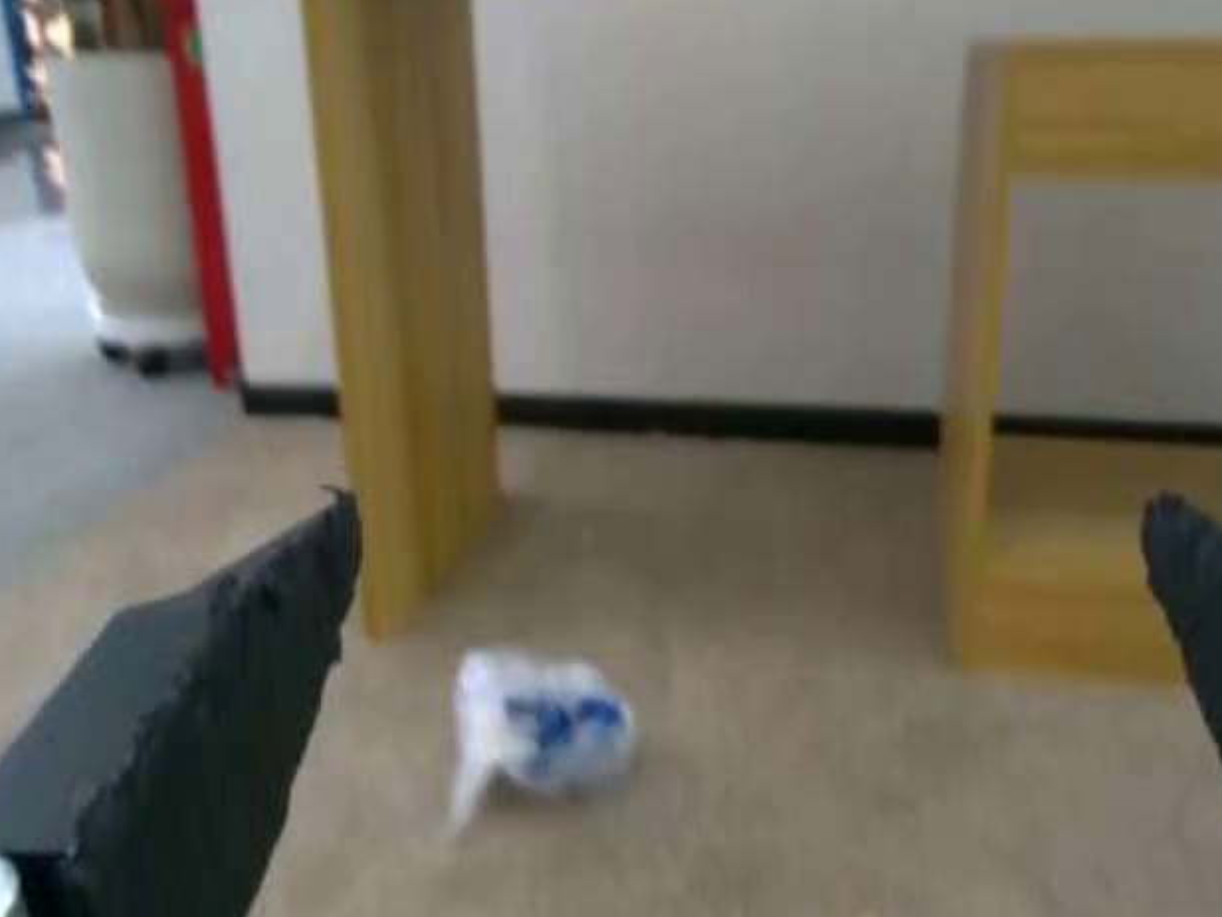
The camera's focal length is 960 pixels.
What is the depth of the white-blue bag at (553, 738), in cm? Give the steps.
Physical size ≈ 15.9 cm
Opposite edges: (454, 738), (634, 738)
Size in the image = 634 - 454 = 180 px
Depth = focal length * physical size / size in the image = 960 * 15.9 / 180 = 84.8 cm
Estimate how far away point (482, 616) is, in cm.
112.2
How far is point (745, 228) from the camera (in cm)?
152.5
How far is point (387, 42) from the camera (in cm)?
102.4
